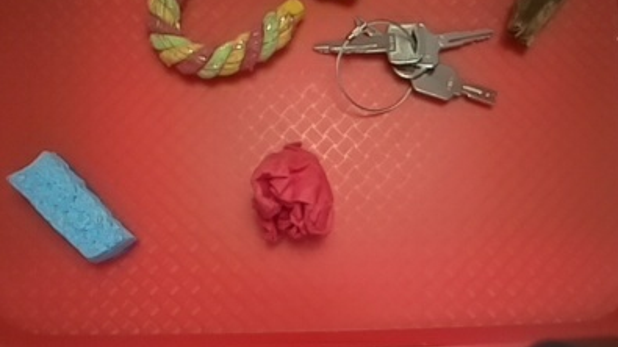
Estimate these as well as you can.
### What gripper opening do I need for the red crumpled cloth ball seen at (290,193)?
3.8 centimetres

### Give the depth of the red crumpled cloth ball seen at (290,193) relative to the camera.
24.2 centimetres

